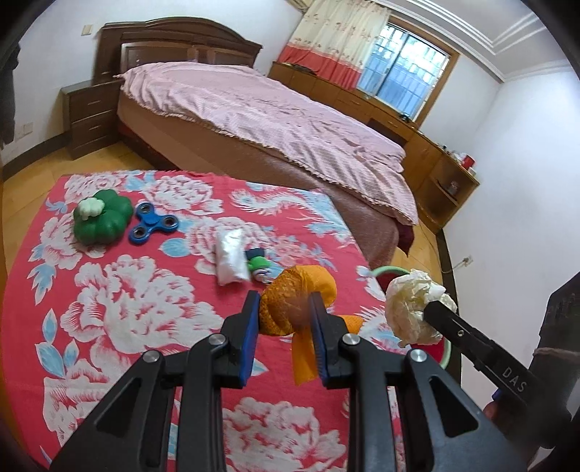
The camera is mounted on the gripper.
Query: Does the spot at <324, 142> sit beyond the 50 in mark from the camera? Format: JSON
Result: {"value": false}
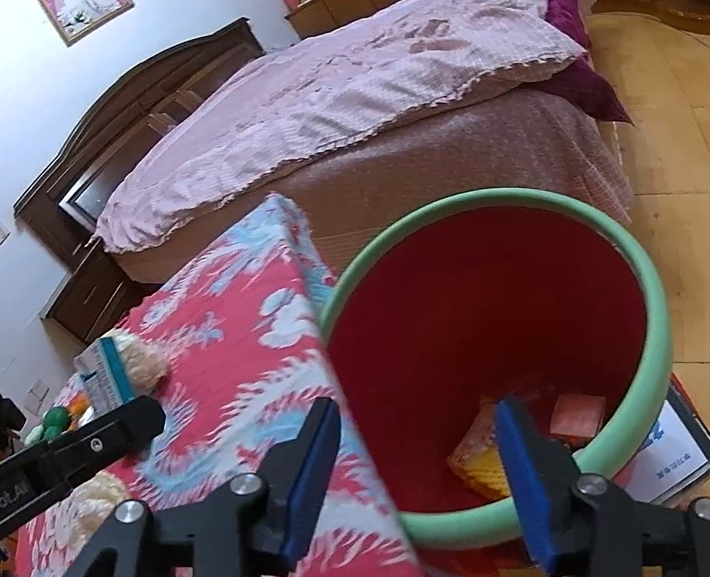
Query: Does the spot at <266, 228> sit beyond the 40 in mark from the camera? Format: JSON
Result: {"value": false}
